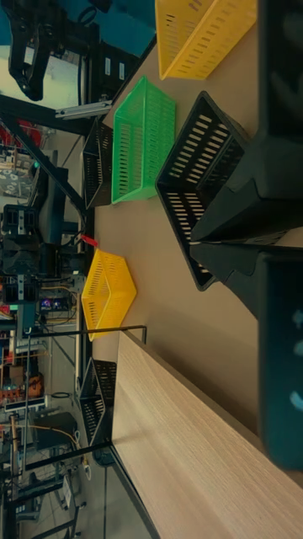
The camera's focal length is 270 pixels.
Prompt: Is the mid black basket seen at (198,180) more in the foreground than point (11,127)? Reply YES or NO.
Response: YES

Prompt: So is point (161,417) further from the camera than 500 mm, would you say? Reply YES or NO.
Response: NO

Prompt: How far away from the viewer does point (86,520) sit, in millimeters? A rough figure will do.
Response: 2665

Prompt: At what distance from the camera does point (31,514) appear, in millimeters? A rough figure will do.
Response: 3197

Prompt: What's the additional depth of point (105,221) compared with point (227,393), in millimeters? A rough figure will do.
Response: 354

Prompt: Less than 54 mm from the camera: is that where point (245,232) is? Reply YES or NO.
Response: NO

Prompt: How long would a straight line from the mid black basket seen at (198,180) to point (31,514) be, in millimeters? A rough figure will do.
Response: 4429

